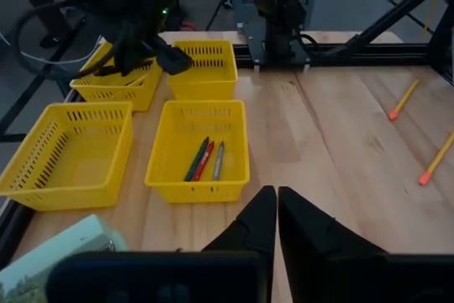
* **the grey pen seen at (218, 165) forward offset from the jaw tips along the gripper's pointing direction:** 253 mm
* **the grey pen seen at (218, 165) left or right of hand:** Left
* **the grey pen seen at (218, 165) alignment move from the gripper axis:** Left: 64 mm / down: 88 mm
